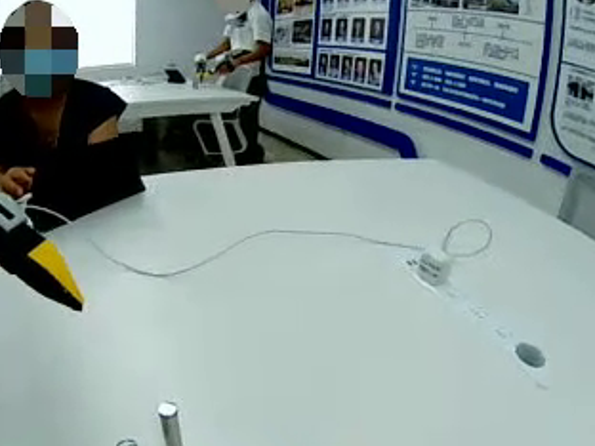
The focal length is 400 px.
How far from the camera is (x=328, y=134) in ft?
12.467

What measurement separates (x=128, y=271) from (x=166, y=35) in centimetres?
453.9

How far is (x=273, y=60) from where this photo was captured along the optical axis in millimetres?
4493

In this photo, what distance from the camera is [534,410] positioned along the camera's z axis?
0.996ft

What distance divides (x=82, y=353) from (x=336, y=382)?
23.4 cm

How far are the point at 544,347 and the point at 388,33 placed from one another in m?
2.964

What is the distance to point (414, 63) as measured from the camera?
2.672 meters

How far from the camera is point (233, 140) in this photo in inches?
100.16

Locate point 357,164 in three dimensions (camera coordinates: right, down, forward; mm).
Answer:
(153, -149, 1009)

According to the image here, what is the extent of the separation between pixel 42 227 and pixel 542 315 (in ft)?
2.410

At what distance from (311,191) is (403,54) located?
95.61 inches

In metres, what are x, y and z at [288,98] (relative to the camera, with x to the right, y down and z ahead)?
(-0.073, -1.399, 4.343)

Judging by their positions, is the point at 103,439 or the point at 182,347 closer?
the point at 103,439

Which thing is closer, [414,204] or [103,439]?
[103,439]

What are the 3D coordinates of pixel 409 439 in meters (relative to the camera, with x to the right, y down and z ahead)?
(0.092, 0.166, 0.274)

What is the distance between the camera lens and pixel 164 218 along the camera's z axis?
60.6 cm

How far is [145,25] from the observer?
4.006 metres

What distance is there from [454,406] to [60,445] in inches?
12.87

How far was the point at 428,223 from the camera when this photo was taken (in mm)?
691

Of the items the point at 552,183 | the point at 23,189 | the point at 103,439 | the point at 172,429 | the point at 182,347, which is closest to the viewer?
the point at 172,429

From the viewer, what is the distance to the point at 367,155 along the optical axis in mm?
3352

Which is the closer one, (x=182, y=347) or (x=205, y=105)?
(x=182, y=347)

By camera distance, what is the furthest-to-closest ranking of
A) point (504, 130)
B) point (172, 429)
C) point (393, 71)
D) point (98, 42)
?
1. point (98, 42)
2. point (393, 71)
3. point (504, 130)
4. point (172, 429)
